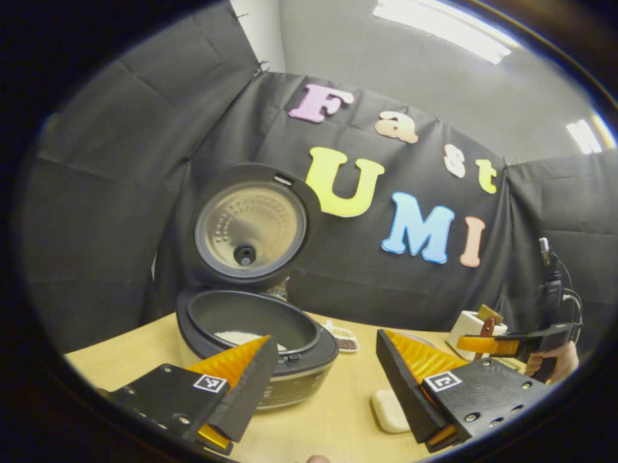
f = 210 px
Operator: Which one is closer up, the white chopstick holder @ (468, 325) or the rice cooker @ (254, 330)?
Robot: The rice cooker
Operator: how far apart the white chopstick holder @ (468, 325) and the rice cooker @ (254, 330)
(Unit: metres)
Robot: ~0.732 m
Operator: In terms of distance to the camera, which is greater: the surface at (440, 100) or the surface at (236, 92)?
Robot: The surface at (440, 100)
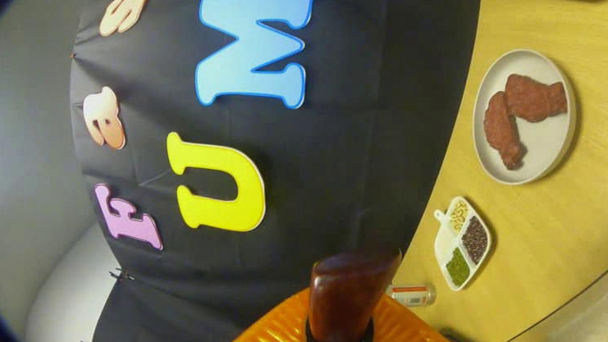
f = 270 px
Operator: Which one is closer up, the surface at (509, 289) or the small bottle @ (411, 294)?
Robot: The surface at (509, 289)
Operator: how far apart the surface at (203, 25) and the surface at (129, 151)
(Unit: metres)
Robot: ~0.467 m
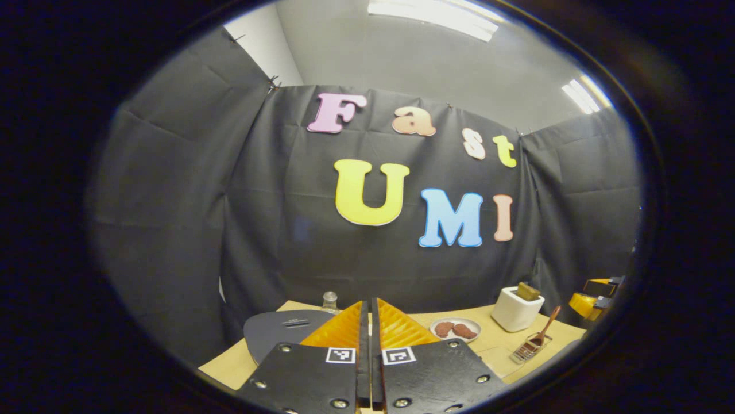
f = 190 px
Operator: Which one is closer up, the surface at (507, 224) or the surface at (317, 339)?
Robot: The surface at (317, 339)
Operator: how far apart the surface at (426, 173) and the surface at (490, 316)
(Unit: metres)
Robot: ~0.920 m
